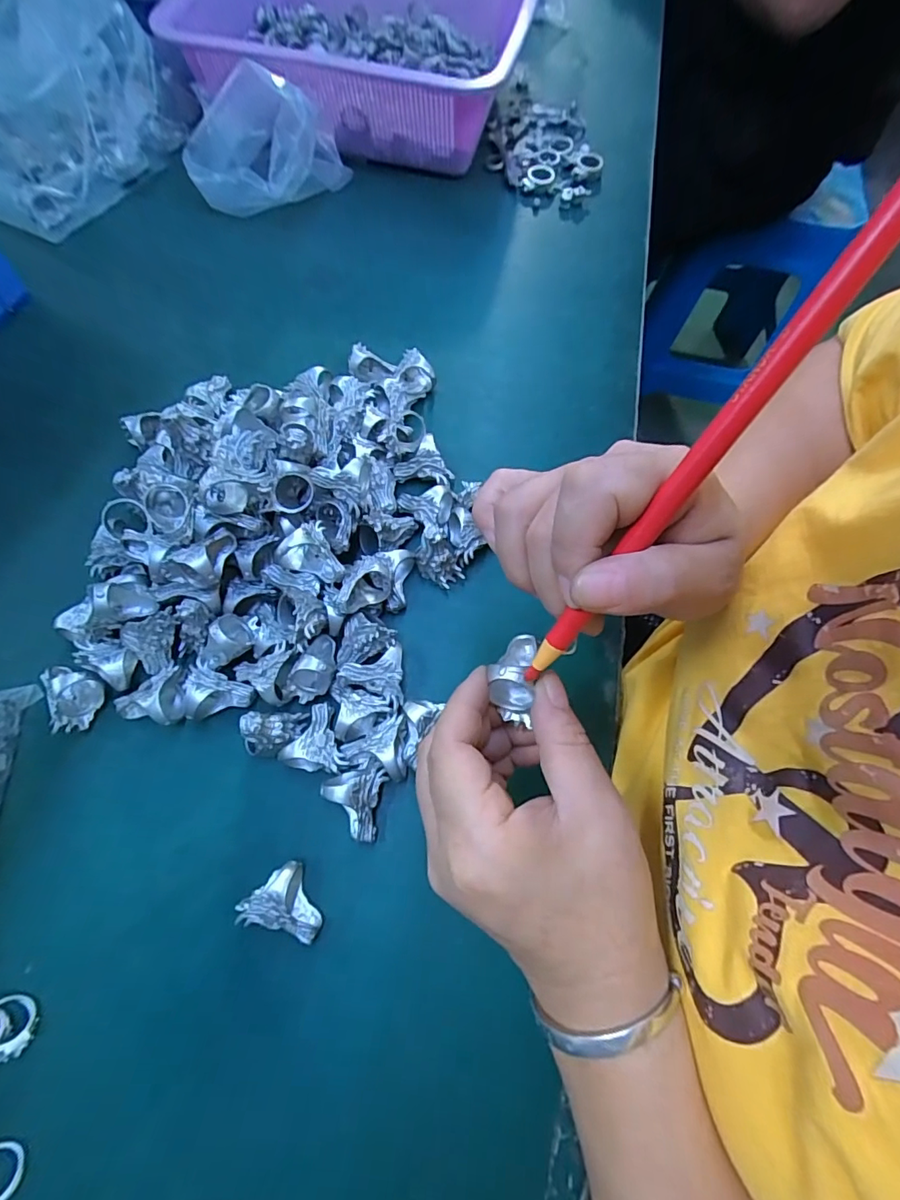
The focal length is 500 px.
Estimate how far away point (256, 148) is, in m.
0.382
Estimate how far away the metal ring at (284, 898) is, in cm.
24.1
